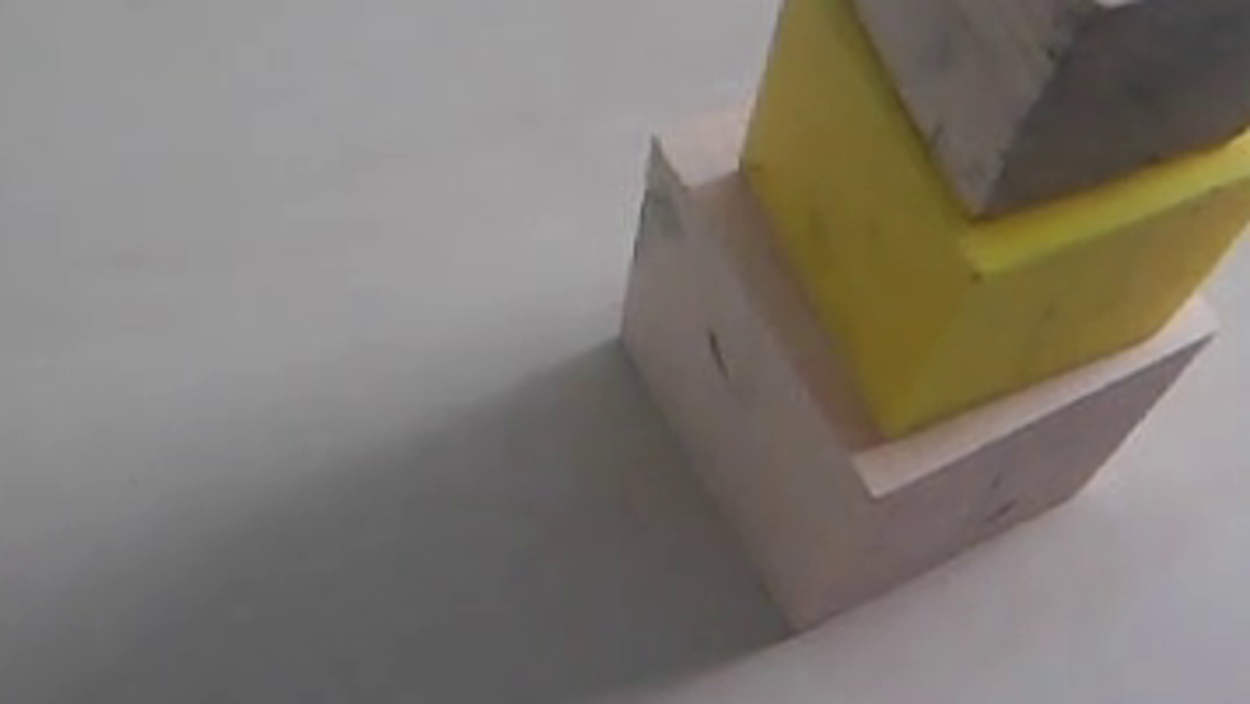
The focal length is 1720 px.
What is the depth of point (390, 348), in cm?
37.7
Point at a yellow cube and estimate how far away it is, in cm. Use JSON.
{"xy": [950, 309], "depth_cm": 25.7}
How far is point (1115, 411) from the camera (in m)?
0.33
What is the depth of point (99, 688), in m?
0.33
